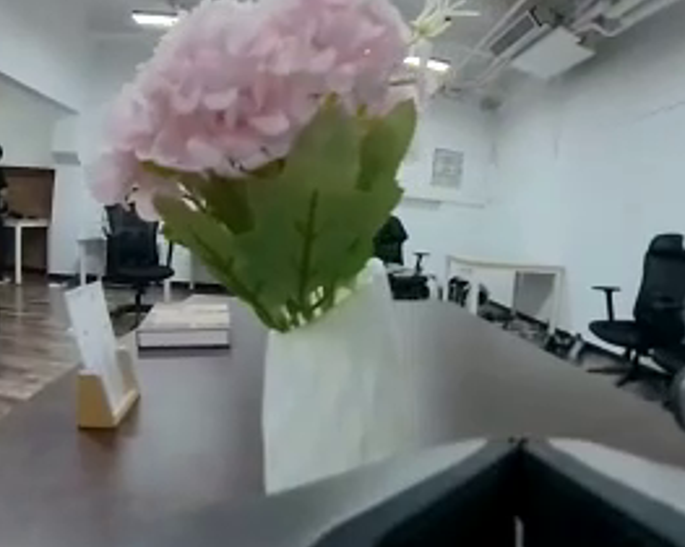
The photo places point (x=655, y=113) at a depth of 2.2 m.
The photo places point (x=496, y=110) at a depth of 5.1 m.
The photo places point (x=488, y=418) at a depth of 0.5 m.
The photo places point (x=579, y=332) at a depth of 3.1 m.
The photo places point (x=183, y=324) at a depth of 0.8 m.
